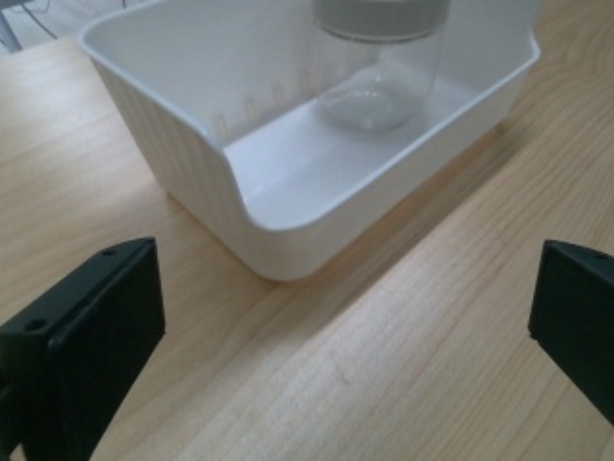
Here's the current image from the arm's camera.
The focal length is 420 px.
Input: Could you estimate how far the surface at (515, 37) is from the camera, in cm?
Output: 26.2 cm
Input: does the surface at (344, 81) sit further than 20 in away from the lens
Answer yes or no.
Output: no
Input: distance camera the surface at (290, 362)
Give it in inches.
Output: 7.1 in
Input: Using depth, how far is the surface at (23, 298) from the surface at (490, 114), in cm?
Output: 27.3 cm
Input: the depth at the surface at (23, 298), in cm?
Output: 20.9 cm
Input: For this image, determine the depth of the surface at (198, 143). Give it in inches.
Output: 5.7 in
